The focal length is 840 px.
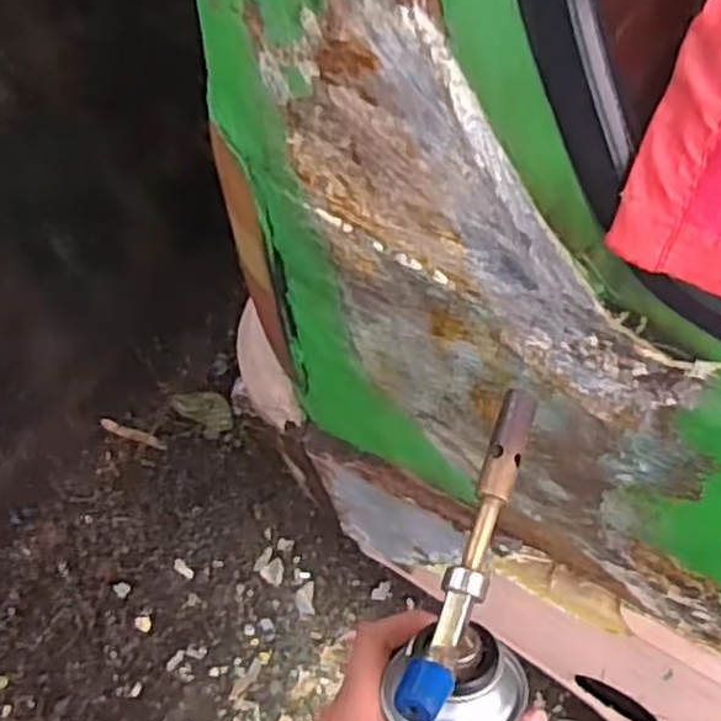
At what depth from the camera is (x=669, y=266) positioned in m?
0.368

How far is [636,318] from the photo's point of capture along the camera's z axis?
422 millimetres

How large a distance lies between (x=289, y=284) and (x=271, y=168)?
110 millimetres

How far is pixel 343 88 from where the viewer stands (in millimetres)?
435

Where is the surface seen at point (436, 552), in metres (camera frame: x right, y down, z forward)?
(0.081, 0.200, 0.844)

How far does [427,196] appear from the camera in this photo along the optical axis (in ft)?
1.460

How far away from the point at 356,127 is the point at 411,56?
54 millimetres

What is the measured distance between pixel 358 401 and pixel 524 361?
233mm

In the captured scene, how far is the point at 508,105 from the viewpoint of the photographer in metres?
0.386

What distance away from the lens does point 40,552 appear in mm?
1546

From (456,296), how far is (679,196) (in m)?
0.159

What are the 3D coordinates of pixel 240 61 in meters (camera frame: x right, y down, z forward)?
(-0.057, -0.151, 0.481)

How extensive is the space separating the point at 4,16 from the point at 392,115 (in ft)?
3.617

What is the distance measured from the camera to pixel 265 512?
1567 millimetres

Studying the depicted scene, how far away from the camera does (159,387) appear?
1.789m

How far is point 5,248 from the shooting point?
57.74 inches

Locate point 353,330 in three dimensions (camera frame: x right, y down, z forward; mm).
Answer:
(-1, -16, 583)
